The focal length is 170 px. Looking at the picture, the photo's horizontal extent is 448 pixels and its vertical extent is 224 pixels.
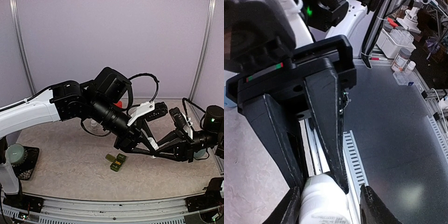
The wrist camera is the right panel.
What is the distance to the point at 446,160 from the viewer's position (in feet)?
1.643

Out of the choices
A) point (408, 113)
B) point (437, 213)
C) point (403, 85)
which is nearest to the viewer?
point (437, 213)

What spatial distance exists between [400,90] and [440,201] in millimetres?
449

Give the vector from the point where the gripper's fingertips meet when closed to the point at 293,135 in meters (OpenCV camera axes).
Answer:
(-0.027, -0.034, 0.020)

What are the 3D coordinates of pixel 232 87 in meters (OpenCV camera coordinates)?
(-0.078, -0.019, 0.107)

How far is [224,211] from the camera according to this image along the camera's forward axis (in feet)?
0.918

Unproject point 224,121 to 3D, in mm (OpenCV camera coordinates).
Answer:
(-322, 28, 403)

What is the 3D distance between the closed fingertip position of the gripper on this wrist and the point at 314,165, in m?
0.325

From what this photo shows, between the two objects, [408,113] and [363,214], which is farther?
[408,113]

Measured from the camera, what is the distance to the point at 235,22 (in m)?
0.035

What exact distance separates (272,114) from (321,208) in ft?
0.197

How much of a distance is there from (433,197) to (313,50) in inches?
21.60

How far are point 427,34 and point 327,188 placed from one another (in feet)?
12.553

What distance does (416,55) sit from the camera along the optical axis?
259.6cm

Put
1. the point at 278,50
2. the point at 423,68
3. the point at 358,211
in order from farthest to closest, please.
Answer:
1. the point at 423,68
2. the point at 358,211
3. the point at 278,50

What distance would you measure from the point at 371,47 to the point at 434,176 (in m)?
0.539

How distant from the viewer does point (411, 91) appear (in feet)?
2.135

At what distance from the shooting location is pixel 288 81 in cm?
9.7

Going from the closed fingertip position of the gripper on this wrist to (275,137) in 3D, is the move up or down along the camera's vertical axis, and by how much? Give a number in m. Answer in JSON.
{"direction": "up", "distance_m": 0.036}

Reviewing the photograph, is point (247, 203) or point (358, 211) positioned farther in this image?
point (358, 211)

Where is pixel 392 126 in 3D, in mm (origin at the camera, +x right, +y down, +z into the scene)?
(188, 48, 525)

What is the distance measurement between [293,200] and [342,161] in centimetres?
3.7

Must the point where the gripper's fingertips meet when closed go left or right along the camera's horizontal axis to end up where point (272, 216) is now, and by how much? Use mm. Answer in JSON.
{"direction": "left", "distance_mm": 25}

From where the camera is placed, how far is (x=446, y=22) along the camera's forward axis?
98.31 inches

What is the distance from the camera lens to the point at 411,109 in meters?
0.588

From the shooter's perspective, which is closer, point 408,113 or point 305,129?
point 305,129

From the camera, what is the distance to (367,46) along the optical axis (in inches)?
24.75
